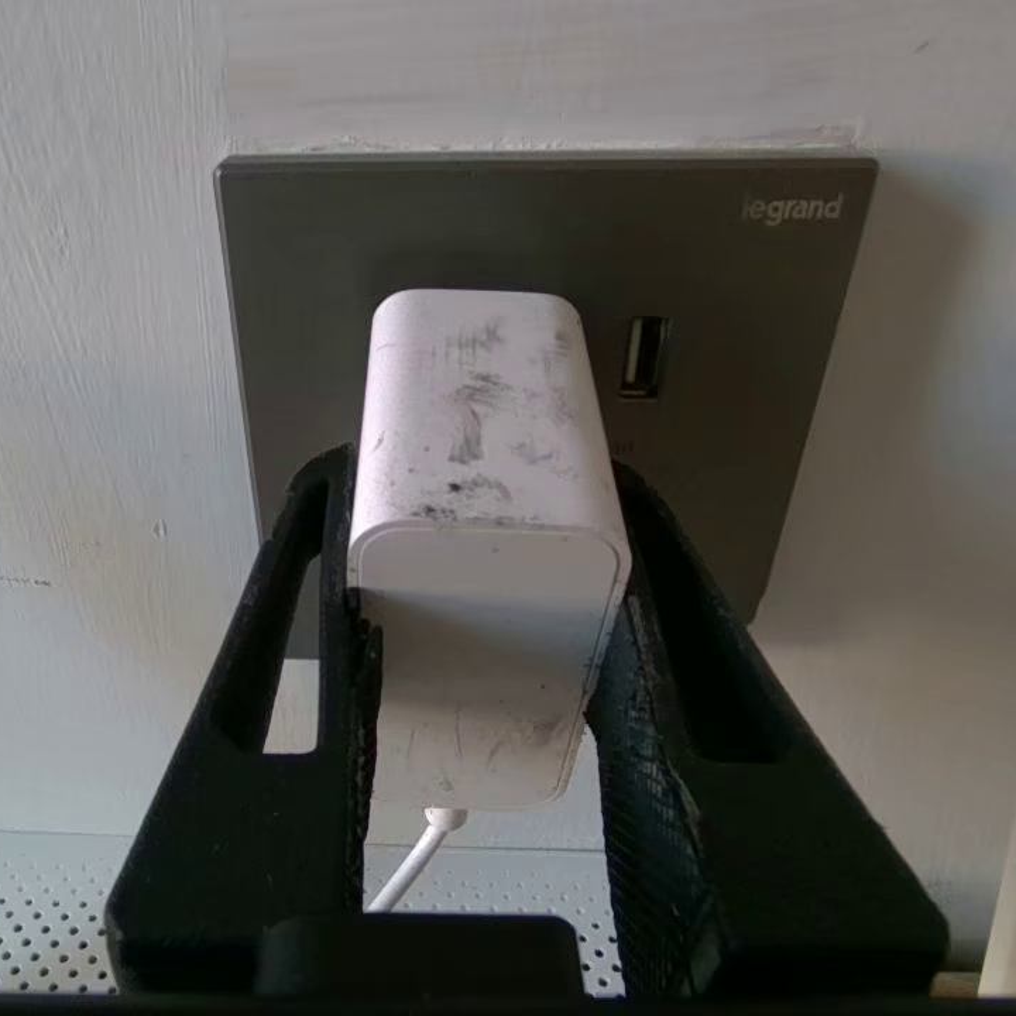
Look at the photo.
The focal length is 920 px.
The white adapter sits 9.8 centimeters from the camera.
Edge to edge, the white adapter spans 3.0 centimeters.
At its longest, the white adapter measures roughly 7.0 centimeters.
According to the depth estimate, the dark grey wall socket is 12.8 centimeters from the camera.
